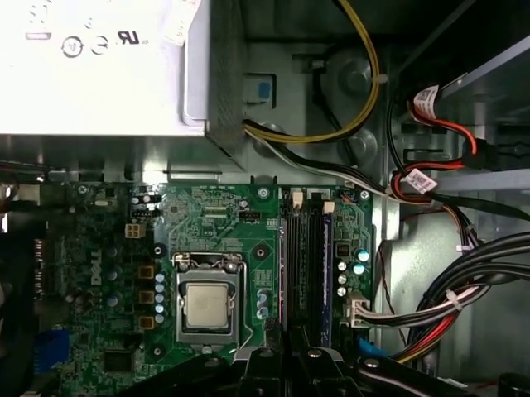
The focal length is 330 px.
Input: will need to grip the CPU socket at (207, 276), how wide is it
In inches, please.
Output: Around 1.8 inches across.
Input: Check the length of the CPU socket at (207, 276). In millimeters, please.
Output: It's about 66 millimeters long.
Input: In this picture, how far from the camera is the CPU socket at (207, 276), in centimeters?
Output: About 23.3 centimeters.
